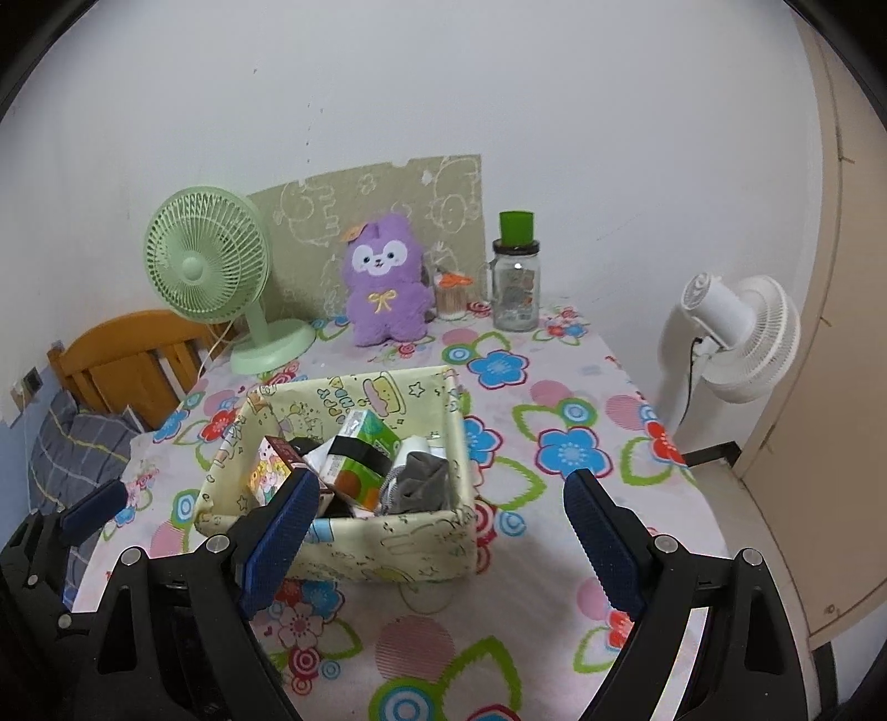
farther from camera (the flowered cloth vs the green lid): the green lid
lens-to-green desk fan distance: 35.4 centimeters
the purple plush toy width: 12.3 centimeters
